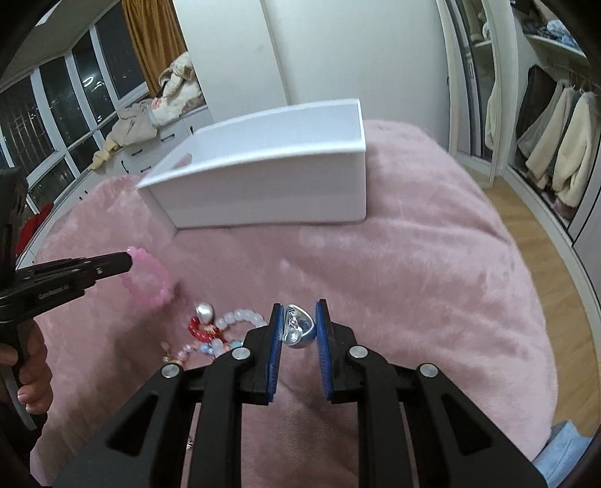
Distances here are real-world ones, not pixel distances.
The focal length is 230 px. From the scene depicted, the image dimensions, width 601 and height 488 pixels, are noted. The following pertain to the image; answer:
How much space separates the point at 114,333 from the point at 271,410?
23.5 cm

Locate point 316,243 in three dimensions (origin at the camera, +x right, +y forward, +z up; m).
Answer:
(0.018, 0.244, 0.006)

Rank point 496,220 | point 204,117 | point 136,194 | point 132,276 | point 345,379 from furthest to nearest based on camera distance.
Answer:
point 204,117 > point 136,194 > point 132,276 > point 496,220 > point 345,379

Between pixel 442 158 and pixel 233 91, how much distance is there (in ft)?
3.195

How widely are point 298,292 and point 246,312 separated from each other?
0.051m

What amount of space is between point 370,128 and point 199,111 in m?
1.273

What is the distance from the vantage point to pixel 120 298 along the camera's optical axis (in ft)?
0.853

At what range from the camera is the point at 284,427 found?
0.136 metres

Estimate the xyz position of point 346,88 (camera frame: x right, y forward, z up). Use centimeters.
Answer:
(23.4, 92.9, 80.3)

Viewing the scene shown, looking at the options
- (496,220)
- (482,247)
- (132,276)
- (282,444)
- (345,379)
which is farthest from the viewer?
(132,276)

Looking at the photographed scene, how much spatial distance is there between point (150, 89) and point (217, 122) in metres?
1.327

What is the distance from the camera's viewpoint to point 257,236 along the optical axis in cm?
27.5

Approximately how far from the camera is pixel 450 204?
0.704 ft

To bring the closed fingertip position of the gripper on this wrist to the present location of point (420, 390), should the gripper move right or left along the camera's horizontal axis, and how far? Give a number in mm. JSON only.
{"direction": "right", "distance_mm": 37}

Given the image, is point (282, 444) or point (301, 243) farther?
point (301, 243)

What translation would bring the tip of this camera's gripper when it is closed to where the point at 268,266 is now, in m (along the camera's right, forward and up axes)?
(-0.034, 0.111, 0.019)

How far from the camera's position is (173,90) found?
103.0 cm

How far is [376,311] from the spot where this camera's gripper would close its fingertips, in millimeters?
77

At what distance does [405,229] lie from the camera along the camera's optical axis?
0.217m

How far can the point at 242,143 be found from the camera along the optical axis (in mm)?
358

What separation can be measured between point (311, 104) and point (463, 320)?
332 millimetres

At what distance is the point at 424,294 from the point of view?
6.46 inches

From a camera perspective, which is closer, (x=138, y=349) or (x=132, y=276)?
(x=138, y=349)

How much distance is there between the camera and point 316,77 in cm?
89.9

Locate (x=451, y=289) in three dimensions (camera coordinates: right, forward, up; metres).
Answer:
(0.123, 0.156, -0.033)

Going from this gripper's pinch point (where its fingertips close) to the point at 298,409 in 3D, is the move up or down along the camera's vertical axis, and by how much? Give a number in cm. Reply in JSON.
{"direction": "down", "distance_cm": 8.5}

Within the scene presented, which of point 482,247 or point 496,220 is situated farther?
point 496,220
